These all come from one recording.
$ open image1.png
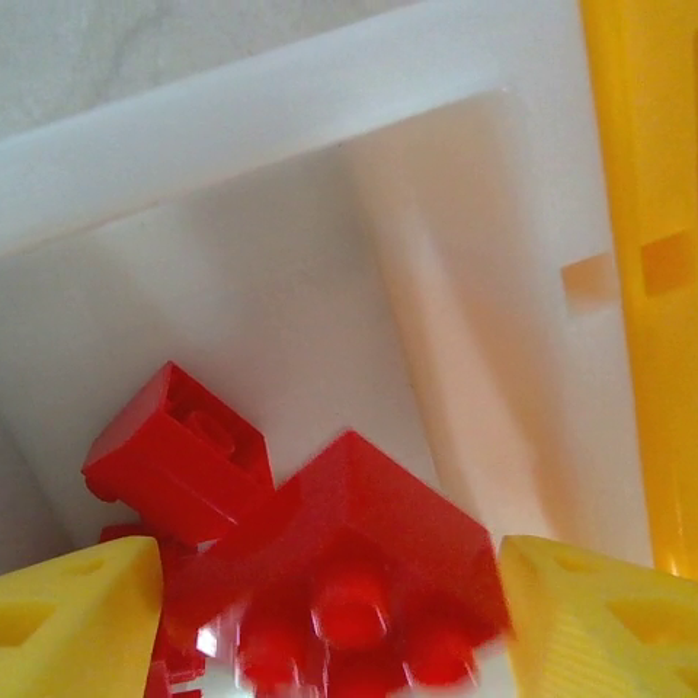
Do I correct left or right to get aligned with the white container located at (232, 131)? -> left
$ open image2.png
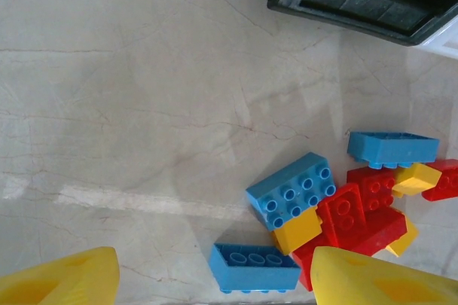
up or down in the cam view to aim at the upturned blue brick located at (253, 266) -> down
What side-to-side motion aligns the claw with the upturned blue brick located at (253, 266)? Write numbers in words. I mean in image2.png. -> three centimetres to the right
